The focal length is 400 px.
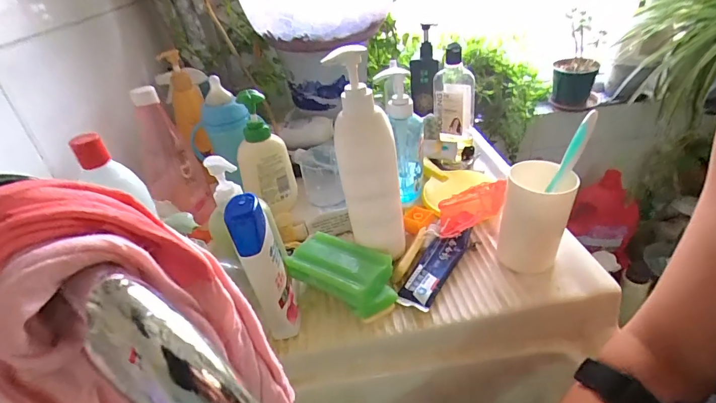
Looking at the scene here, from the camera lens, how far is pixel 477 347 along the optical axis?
1.445 ft

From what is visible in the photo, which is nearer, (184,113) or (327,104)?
(184,113)

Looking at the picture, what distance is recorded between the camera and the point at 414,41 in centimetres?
115.0

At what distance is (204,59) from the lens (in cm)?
78.3

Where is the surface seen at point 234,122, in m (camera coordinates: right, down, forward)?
(-0.179, -0.115, 0.571)

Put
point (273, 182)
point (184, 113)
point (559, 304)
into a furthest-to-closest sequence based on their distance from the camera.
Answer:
point (184, 113)
point (273, 182)
point (559, 304)

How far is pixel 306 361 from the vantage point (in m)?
0.427

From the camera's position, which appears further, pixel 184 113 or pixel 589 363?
pixel 184 113

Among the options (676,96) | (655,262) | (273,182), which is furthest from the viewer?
(655,262)

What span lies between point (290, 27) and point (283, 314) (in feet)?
1.468

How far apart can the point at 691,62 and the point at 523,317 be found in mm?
1246

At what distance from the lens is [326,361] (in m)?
0.429

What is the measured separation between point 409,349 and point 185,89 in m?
0.543

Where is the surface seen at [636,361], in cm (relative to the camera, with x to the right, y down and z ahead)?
(21.6, 12.4, 30.6)

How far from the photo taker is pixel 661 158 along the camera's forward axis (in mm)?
1409

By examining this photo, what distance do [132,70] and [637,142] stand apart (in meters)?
1.524

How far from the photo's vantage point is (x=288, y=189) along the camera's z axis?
23.37 inches

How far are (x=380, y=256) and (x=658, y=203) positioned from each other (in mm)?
1505

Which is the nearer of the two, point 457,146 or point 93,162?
point 93,162

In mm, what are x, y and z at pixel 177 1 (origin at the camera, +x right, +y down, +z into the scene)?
(-329, -364, 719)

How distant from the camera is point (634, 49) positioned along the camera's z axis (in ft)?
4.012

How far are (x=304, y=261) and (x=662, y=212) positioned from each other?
1602mm

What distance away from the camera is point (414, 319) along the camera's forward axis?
432mm
